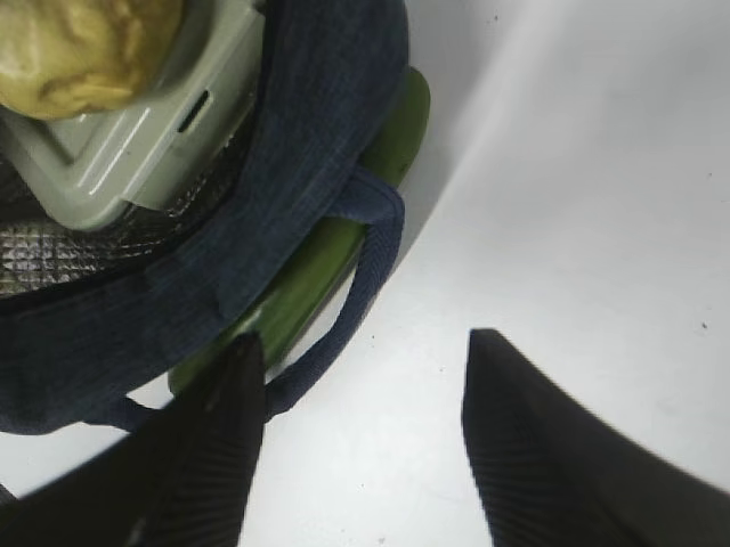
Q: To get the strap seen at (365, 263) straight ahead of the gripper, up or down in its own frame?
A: Down.
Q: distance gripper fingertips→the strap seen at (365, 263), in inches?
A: Around 4.9 in.
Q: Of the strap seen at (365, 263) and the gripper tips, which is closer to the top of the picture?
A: The strap seen at (365, 263).
